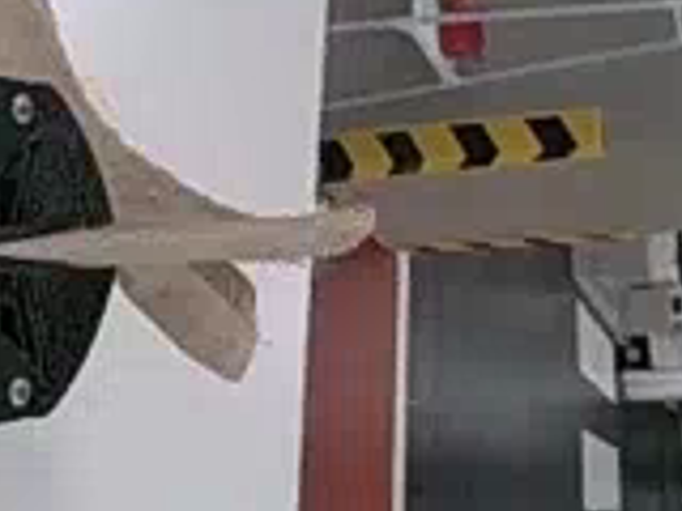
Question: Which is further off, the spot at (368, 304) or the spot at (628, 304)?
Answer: The spot at (628, 304)

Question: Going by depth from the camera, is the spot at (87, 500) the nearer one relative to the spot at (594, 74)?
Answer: Yes

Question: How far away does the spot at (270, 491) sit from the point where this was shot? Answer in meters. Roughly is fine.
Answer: 0.5 metres

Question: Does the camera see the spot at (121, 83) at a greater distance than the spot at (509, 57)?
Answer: No

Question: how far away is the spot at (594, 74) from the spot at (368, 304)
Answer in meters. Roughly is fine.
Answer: 1.2 metres

